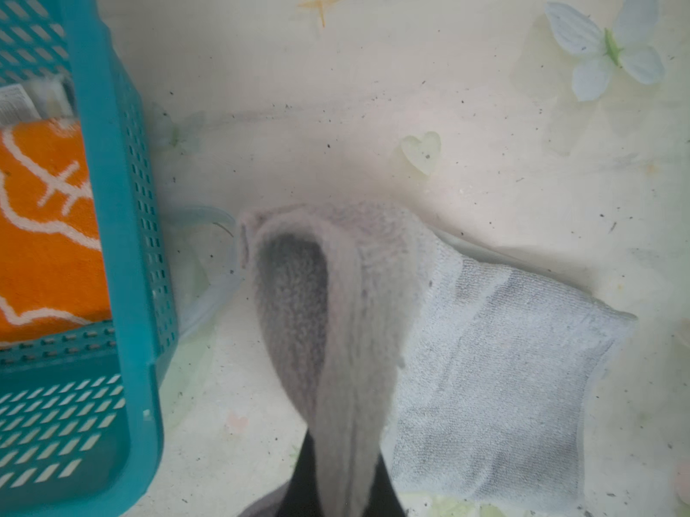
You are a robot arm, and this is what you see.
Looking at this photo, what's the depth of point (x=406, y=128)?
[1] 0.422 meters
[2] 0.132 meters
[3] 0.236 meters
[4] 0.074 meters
3
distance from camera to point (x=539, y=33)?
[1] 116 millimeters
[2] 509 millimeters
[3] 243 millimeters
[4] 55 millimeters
3
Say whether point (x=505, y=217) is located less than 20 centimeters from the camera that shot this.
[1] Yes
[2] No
2
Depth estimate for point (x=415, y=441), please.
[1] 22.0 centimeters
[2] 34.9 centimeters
1
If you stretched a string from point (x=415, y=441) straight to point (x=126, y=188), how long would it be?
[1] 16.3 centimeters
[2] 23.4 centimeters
2
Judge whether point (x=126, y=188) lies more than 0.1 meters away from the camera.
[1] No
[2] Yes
2
